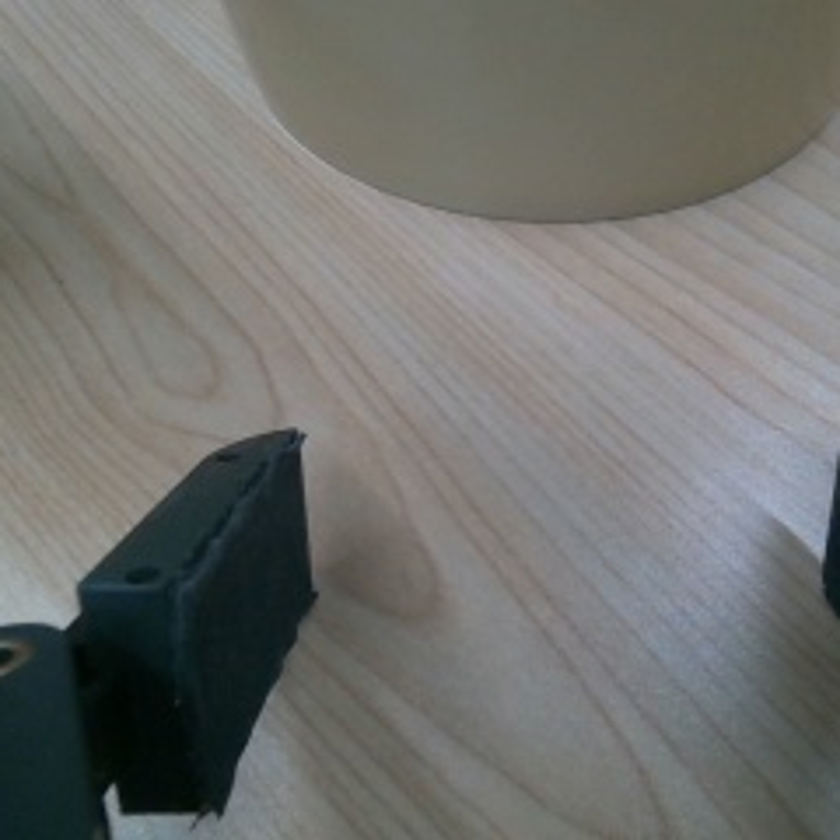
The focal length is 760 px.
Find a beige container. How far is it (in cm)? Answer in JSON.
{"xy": [516, 110], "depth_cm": 11.8}
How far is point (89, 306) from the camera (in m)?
0.128
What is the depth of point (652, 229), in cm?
13.6
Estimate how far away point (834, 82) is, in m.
0.137
